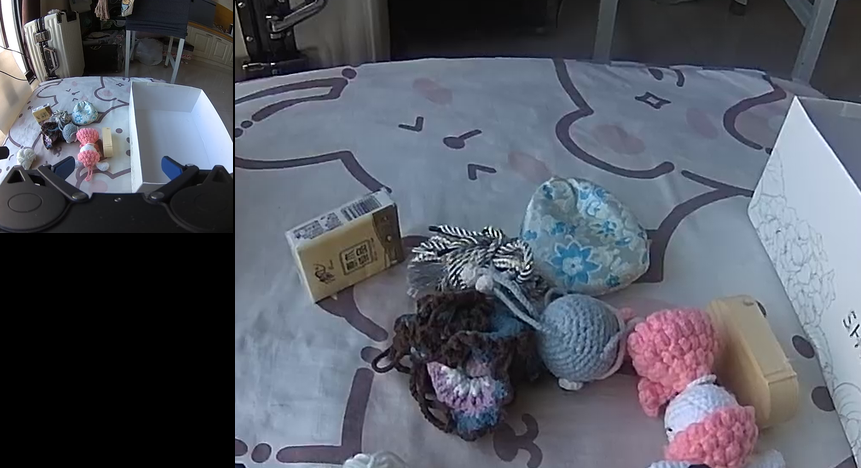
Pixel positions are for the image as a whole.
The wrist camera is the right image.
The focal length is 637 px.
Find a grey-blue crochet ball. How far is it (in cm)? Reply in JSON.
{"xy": [580, 335], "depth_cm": 35.4}
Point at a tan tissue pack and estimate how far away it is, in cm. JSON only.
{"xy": [345, 246], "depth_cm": 41.2}
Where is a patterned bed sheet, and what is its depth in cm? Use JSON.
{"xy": [261, 348], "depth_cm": 40.7}
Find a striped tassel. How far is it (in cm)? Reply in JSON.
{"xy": [468, 255], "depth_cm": 41.2}
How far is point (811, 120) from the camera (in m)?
0.38
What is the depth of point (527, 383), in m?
0.39
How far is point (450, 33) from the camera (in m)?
0.97
